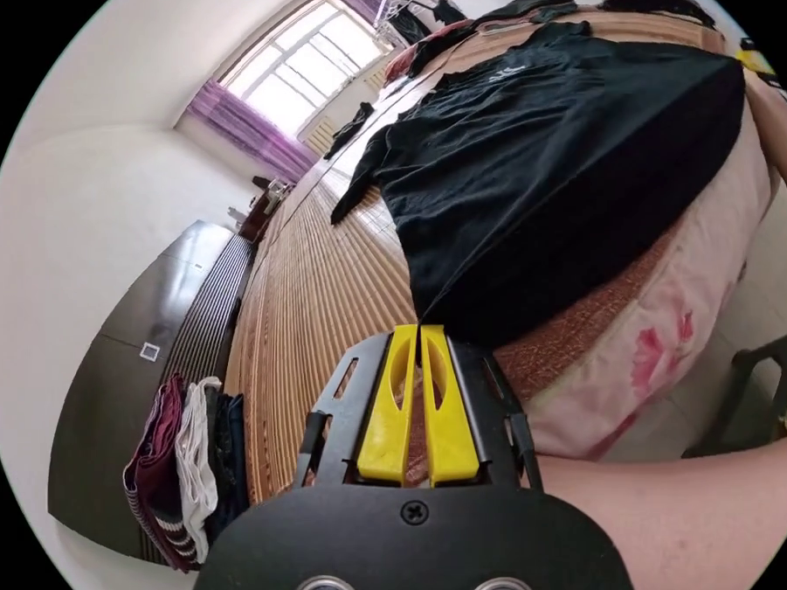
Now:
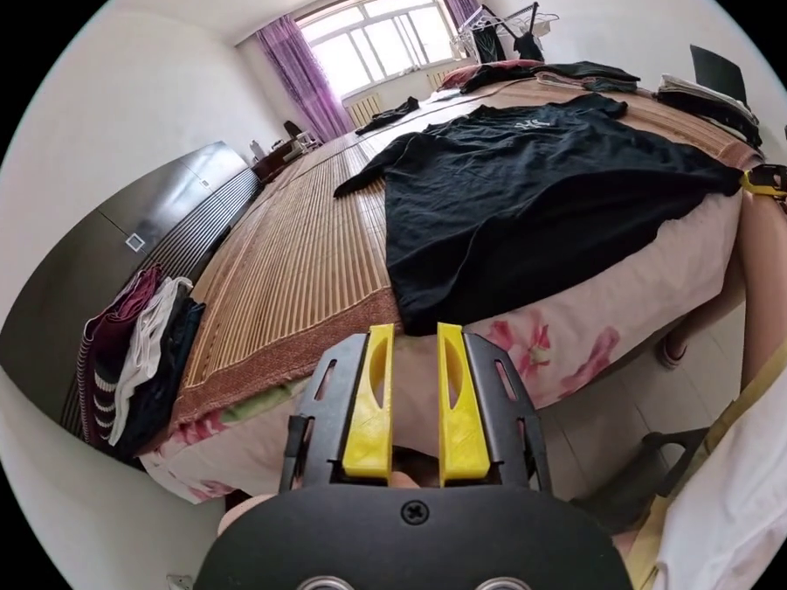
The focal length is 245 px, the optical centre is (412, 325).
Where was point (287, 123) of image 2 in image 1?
[255, 179]
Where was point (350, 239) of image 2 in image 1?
[380, 275]
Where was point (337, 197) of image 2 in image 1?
[336, 225]
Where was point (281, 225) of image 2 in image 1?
[289, 281]
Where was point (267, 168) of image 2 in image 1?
[253, 227]
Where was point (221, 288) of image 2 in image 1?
[251, 372]
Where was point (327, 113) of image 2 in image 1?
[287, 154]
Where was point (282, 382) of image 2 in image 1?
hidden
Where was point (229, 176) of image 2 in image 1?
[219, 249]
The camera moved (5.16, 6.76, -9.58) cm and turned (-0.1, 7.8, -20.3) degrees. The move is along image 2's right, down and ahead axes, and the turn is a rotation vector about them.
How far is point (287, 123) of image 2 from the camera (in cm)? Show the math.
Match in image 1: (255, 179)
Lens distortion: too large to triangulate
Depth ≈ 341.9 cm
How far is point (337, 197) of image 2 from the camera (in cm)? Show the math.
Match in image 1: (336, 225)
Lens distortion: too large to triangulate
Depth ≈ 63.6 cm
